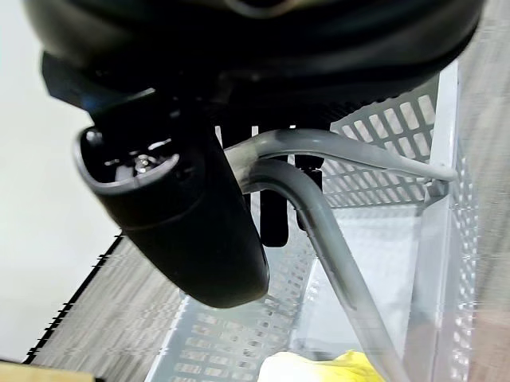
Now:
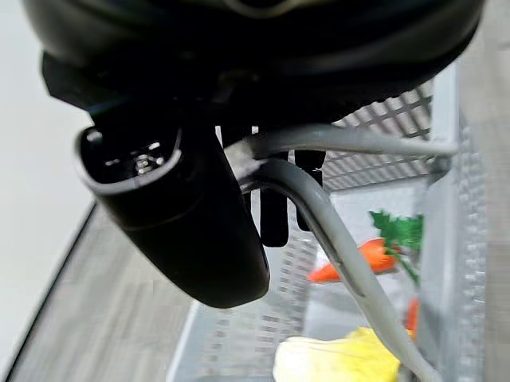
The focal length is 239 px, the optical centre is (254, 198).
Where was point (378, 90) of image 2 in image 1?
on the gripper
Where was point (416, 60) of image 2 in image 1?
on the gripper
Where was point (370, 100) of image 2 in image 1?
on the gripper
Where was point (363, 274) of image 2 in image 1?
moved
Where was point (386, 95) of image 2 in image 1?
on the gripper
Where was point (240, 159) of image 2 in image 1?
moved
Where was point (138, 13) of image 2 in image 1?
on the gripper
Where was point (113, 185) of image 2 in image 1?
on the gripper
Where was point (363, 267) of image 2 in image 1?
moved
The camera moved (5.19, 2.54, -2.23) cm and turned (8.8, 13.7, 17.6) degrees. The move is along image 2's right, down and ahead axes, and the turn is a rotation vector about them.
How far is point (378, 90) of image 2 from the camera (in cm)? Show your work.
In image 1: it moves with the camera, so can't triangulate
Estimated depth ~ 5.8 cm
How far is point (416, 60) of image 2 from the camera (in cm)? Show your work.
In image 1: it moves with the camera, so can't triangulate
Estimated depth ~ 5.2 cm
